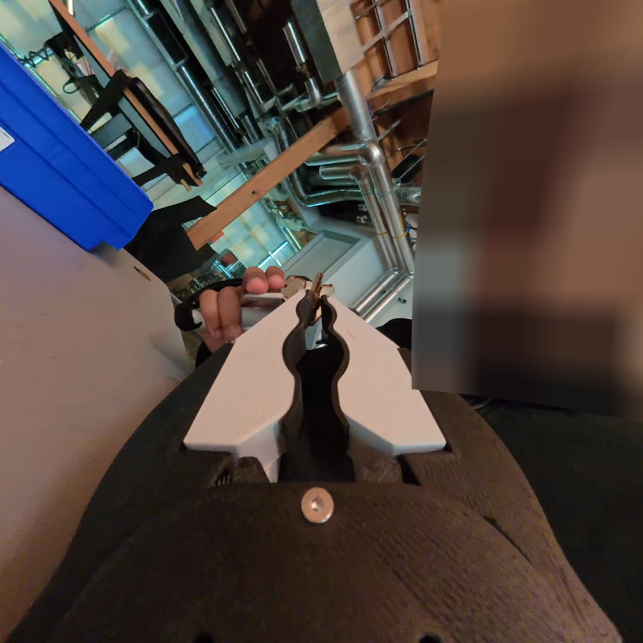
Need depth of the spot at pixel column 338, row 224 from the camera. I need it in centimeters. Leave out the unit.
415.1
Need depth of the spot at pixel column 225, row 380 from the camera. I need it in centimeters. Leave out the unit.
8.2
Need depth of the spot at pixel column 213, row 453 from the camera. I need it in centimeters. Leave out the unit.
6.3
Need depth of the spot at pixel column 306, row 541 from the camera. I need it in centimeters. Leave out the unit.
4.6
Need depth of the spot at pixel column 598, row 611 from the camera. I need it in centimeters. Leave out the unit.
4.2
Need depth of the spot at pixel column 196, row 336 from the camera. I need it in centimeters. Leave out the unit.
199.5
